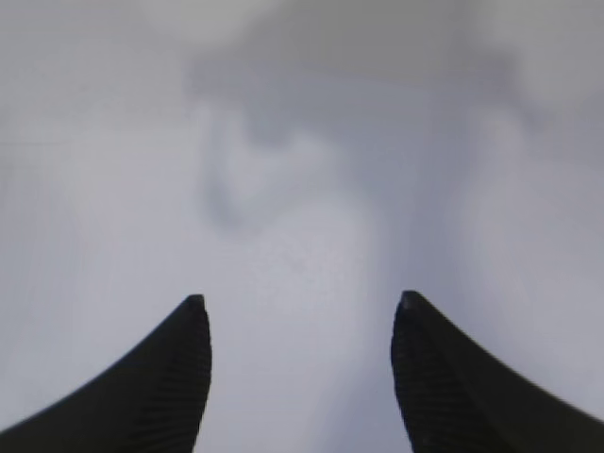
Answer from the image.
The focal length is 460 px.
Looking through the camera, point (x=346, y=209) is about 25.3 cm away.
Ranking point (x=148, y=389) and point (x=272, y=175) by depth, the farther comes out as point (x=272, y=175).
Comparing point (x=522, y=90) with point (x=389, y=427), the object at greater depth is point (x=389, y=427).
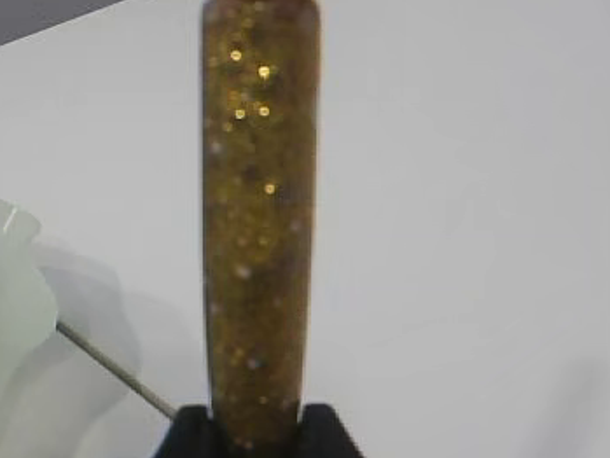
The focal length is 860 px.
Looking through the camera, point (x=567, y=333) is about 33.8 cm away.
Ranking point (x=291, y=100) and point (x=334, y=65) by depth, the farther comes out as point (x=334, y=65).
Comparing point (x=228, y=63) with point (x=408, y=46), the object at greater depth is point (x=408, y=46).
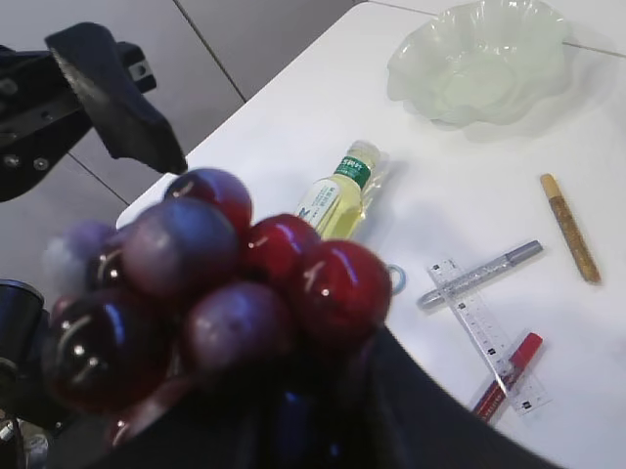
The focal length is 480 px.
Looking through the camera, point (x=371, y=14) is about 87.0 cm away.
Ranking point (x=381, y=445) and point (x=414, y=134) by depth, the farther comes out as point (x=414, y=134).
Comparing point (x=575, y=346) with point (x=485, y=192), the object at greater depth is point (x=485, y=192).
